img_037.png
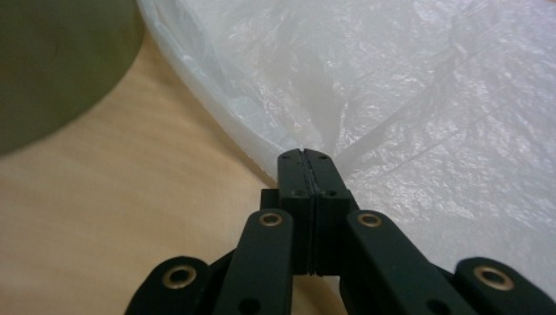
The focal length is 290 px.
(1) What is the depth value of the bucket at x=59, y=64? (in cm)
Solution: around 11.8 centimetres
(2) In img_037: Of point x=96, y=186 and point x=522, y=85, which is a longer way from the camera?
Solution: point x=522, y=85
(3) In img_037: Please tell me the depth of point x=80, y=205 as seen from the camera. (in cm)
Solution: around 11.4 centimetres
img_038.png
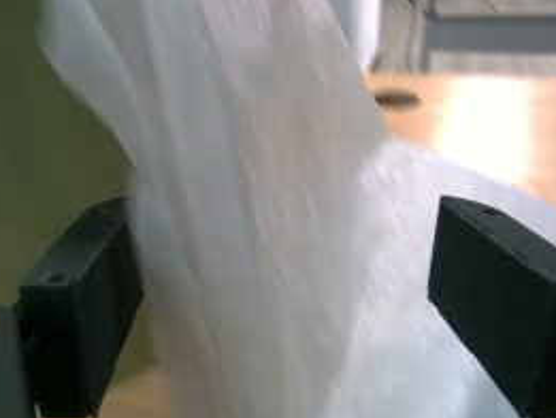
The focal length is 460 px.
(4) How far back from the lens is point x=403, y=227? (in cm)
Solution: around 28.4 centimetres
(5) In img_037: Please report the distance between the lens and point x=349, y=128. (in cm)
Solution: around 11.5 centimetres
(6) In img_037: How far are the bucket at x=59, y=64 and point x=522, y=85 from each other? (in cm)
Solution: around 21.7 centimetres
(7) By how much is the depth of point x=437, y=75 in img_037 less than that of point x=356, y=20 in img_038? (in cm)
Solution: 166.2 centimetres
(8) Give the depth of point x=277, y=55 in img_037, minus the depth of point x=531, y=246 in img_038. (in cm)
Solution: 7.0 centimetres
